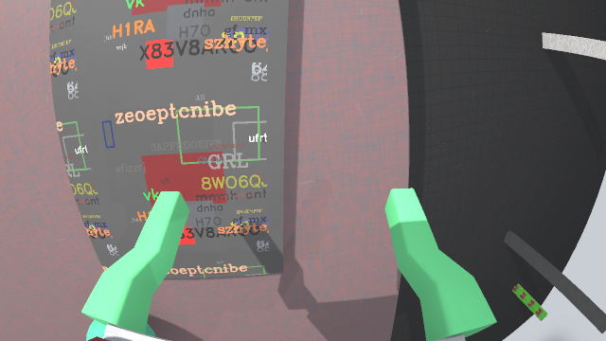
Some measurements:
**What side-to-side motion aligns the claw with the book? (Unit: cm) Answer in JSON. Count left as positive.**
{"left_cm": 5.7}

**The gripper needs to line up with the spot at (x=239, y=96); what side-to-side move does that take? (Unit: cm) Answer in JSON. Count left as positive.**
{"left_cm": 2.4}

**The spot at (x=279, y=96): still ahead of the fingertips after they advance 2.7 cm in the direction they face? Answer in JSON.**
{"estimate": true}

**Side offset from my fingertips to the spot at (x=279, y=96)? (Unit: cm) Answer in JSON. Positive means left.**
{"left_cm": 0.4}

**Tool tip moves 2 cm along its heading. Still short of the spot at (x=306, y=212) afterwards? Answer in JSON.**
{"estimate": true}

**Depth estimate for the book, please. (Unit: cm) Answer in JSON.**
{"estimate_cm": 12.2}

**How much further along its pointing direction must the tool tip go to reach the level of the spot at (x=239, y=96)? (Unit: cm) Answer in JSON.**
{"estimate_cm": 5.0}

